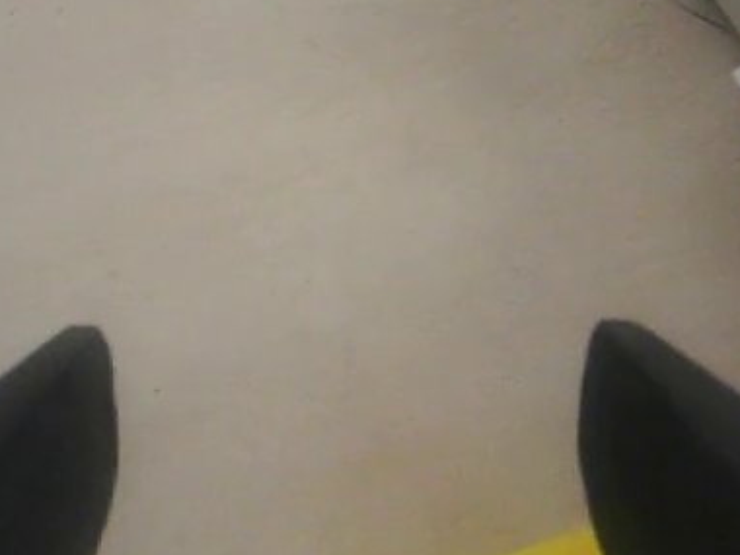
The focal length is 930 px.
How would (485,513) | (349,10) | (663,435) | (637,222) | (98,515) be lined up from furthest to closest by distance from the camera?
1. (349,10)
2. (637,222)
3. (485,513)
4. (98,515)
5. (663,435)

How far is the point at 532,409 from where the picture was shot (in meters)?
0.25

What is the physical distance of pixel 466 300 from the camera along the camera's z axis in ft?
0.86

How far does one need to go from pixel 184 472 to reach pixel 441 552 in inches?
2.69

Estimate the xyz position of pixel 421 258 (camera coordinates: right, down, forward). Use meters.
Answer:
(0.015, -0.006, 0.270)

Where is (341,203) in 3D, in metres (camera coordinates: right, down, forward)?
(-0.008, -0.022, 0.279)

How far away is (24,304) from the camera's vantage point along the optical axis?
27.3 cm

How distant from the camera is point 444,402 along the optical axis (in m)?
0.25

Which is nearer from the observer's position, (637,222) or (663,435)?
(663,435)

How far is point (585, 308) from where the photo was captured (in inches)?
10.25

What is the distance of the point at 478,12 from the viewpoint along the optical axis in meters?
0.30

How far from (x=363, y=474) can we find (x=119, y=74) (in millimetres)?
154

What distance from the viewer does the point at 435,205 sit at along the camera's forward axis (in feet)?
0.91

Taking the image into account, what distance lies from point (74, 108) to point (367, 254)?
4.37 inches

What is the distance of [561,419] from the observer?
0.815ft

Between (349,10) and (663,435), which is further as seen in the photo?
(349,10)

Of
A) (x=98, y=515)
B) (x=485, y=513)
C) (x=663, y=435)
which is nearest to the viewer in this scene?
(x=663, y=435)

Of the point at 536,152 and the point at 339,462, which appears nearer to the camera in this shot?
the point at 339,462

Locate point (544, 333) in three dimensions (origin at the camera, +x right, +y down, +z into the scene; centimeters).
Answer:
(4.7, 1.5, 25.8)

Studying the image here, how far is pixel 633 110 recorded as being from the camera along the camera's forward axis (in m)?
0.28

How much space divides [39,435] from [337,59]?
0.732ft

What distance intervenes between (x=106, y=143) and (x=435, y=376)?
128 millimetres

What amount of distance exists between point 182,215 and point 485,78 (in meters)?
0.10
